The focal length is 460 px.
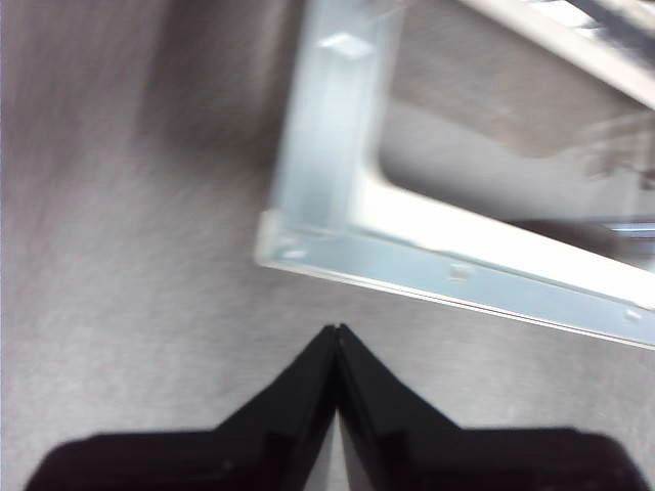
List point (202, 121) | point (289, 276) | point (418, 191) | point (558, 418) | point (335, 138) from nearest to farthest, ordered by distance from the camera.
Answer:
point (335, 138) → point (202, 121) → point (289, 276) → point (418, 191) → point (558, 418)

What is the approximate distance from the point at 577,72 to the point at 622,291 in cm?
13.6

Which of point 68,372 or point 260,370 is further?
point 260,370

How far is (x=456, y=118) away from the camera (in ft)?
0.812

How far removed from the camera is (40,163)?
0.553 ft

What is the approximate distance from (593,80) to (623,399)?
0.221 metres

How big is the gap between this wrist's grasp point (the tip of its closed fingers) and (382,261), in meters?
0.061

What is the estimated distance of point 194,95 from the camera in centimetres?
19.0

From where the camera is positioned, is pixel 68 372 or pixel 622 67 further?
pixel 622 67

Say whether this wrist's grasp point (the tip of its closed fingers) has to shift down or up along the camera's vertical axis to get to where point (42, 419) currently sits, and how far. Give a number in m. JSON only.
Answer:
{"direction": "down", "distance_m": 0.035}

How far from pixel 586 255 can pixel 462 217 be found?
81mm

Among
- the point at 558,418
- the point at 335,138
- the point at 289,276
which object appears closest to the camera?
the point at 335,138

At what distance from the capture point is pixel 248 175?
201 mm

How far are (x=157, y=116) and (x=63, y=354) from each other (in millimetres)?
98

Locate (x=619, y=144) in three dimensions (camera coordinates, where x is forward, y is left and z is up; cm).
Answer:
(30.4, -18.5, 6.6)

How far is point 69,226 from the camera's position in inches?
6.85

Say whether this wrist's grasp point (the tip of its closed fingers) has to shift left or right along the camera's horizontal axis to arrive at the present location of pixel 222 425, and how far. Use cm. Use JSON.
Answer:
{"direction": "left", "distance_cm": 2.1}

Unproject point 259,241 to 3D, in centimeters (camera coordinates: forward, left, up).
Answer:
(20.6, 3.4, 0.2)

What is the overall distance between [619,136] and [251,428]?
0.317 m

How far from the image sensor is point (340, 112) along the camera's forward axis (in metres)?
0.170

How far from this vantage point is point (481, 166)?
256 millimetres

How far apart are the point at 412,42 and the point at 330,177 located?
0.357ft

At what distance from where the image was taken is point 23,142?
6.54 inches

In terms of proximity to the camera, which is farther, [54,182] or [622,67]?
[622,67]

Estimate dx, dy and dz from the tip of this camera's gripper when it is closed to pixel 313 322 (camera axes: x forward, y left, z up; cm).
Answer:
(9.8, 1.1, -0.7)

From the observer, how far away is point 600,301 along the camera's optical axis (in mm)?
234

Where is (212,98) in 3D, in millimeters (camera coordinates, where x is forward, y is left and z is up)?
(193, 51, 61)
